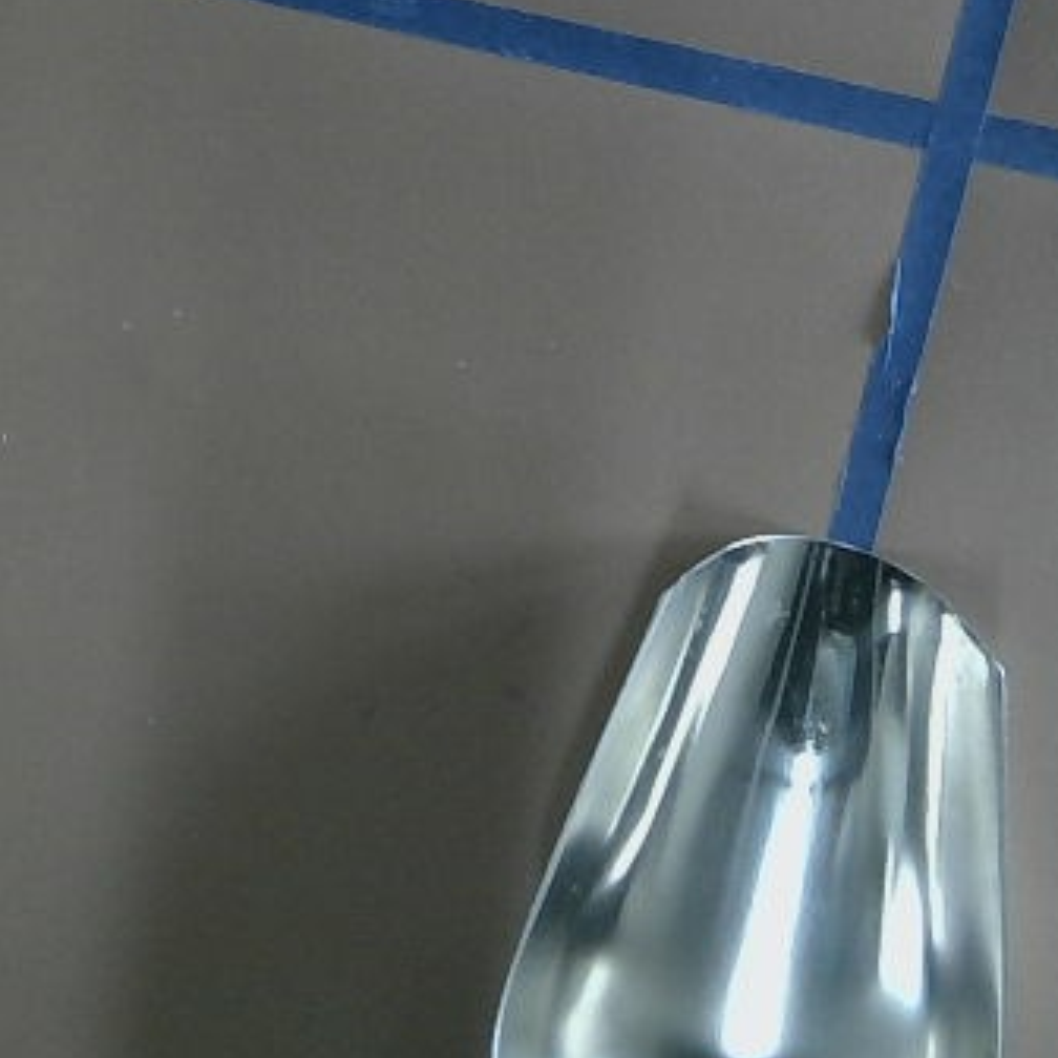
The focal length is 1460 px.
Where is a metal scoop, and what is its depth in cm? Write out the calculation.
Position in the image: (760, 952)
Edge pixels: (562, 837), (999, 837)
Size in pixels = 999 − 562 = 437 px
Actual size ≈ 9.0 cm
Distance = focal length × actual size ÷ size in pixels = 1460 × 9.0 ÷ 437 = 30.1 cm
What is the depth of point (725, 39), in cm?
30.5
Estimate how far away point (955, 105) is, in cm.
30.2
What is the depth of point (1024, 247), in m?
0.303
